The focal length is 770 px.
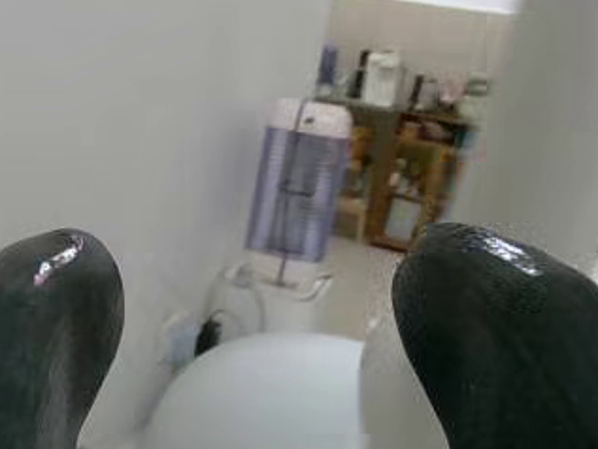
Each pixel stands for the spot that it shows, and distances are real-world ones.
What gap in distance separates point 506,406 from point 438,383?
1.6cm

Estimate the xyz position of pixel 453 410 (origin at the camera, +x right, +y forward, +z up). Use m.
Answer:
(0.017, 0.087, -0.020)

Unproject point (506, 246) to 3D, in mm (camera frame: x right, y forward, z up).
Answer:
(22, 88, -2)

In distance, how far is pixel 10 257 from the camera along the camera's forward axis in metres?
0.082

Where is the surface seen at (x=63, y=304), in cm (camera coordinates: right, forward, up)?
(-2.5, 7.7, -0.8)

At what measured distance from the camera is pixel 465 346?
0.085 metres

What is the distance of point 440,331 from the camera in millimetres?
91

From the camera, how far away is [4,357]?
6.3 cm

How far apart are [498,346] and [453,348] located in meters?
0.011

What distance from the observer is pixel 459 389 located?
8.6 centimetres

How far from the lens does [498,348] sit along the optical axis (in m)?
0.078

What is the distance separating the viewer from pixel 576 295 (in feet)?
0.252

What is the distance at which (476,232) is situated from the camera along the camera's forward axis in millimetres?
94

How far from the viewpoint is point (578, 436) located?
0.216 ft
